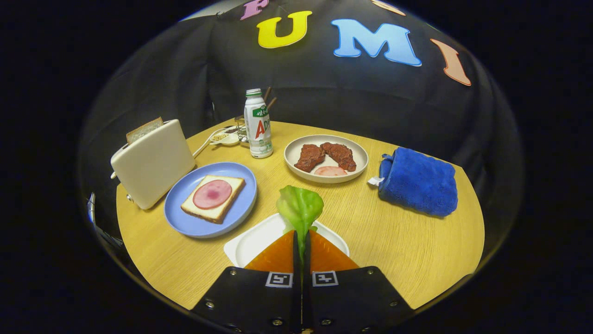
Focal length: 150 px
Checking: how far is pixel 355,219 from my camera right now? (Unit: centimeters) Tell me briefly. Answer: Roughly 23cm from the viewpoint.
Checking: how far is pixel 417,110 from my camera right now? (Unit: centimeters) Tell me briefly. Answer: Roughly 39cm from the viewpoint.
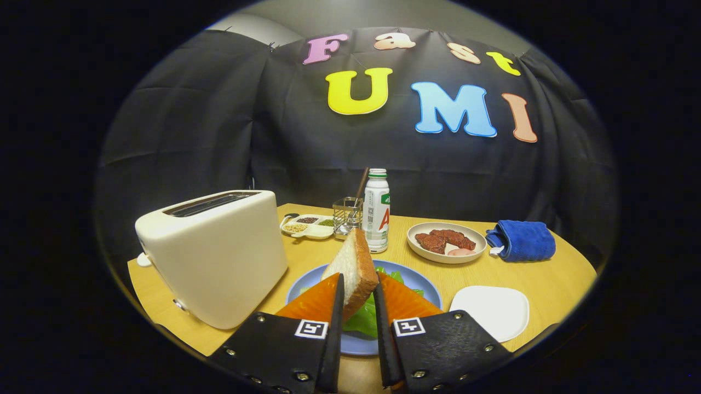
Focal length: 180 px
Checking: how far is pixel 323,79 from my camera right now? (Unit: centimeters) Tell me briefly. Answer: Roughly 67cm from the viewpoint.
Checking: how far is pixel 490,224 from my camera right now? (Unit: centimeters) Tell me briefly. Answer: Roughly 51cm from the viewpoint.
